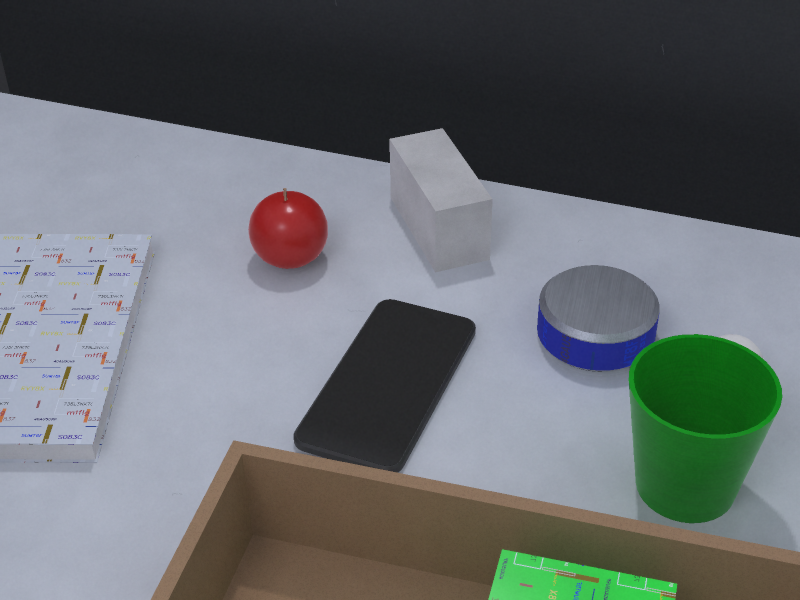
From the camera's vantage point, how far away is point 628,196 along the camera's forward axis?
1.211 meters

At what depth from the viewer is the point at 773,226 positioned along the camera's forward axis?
1179 mm

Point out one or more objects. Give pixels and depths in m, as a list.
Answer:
- cup (703, 403): 0.811 m
- block (440, 199): 0.959 m

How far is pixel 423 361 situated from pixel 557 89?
1.250 ft

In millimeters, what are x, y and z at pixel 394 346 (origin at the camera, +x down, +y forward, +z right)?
(33, 907, -4)

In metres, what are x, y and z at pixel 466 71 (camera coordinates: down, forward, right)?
(-0.213, 1.185, 0.062)

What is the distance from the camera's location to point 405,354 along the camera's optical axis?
0.900m

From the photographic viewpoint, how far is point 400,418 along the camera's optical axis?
851 mm

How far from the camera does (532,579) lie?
66.9 centimetres

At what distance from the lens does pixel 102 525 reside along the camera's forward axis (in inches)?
31.27

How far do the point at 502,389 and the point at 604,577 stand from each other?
0.234 metres

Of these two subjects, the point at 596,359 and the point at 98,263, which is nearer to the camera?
the point at 596,359

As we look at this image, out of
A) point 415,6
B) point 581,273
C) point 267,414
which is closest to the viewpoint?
point 267,414

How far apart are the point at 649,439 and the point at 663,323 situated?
0.653 ft

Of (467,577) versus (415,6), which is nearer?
(467,577)

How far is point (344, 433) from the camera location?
2.760 feet

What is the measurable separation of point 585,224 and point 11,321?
45.1 centimetres

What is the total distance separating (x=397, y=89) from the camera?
48.15 inches
